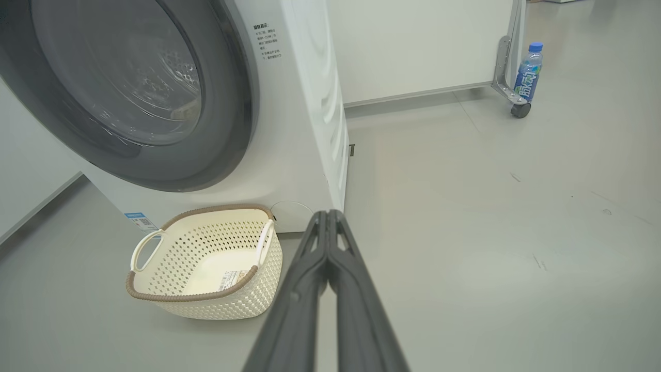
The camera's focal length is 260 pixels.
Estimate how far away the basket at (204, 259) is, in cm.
57.6
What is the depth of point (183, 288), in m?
0.60
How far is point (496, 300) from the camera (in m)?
0.46
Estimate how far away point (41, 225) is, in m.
0.99
